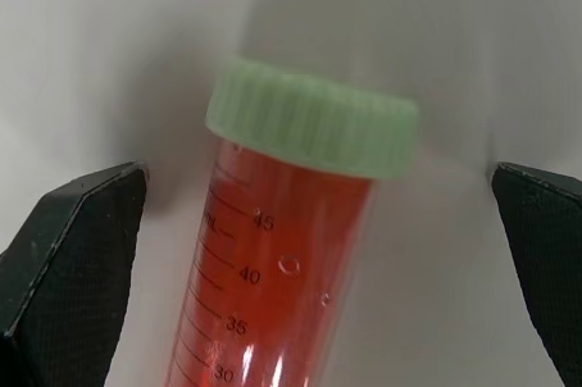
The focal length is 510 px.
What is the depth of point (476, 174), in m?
0.105
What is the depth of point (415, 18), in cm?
9.9
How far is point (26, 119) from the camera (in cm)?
10.0
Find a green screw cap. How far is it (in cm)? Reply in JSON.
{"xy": [318, 123], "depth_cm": 7.9}
